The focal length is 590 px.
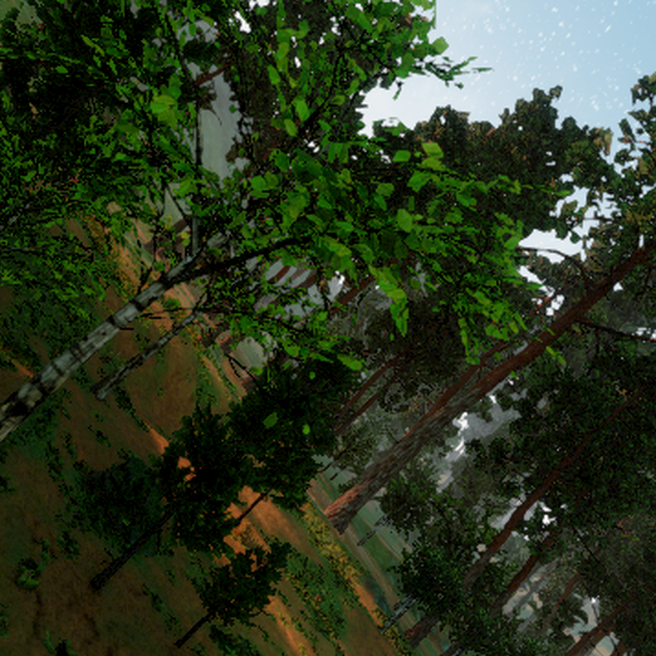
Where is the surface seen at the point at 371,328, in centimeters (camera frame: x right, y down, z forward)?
(370, -6, 4962)

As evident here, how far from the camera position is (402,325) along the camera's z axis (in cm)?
702

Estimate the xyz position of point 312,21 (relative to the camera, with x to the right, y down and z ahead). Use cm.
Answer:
(-106, -2185, 4040)

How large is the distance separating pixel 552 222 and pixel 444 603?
27.9 meters

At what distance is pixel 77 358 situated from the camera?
37.2ft

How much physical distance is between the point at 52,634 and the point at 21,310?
13.1 metres

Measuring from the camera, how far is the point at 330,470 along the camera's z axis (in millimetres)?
75302

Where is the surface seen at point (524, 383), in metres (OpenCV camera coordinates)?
(20.43, 5.61, 60.69)

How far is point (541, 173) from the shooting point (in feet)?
170

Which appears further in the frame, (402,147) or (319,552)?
(402,147)

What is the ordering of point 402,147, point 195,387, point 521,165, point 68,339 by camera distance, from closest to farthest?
1. point 68,339
2. point 195,387
3. point 402,147
4. point 521,165

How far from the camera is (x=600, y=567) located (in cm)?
4860

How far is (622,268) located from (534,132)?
556 inches

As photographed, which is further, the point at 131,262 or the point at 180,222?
the point at 180,222

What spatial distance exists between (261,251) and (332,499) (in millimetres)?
46868

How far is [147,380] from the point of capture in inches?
1200

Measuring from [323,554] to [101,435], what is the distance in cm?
1747

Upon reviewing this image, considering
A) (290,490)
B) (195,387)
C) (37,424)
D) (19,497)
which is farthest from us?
(195,387)

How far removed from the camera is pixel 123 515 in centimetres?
1391

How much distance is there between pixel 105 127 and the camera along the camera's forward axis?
890 inches

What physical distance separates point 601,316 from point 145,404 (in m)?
47.1

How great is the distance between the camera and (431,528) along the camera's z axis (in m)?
64.2

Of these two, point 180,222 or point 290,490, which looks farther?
point 180,222
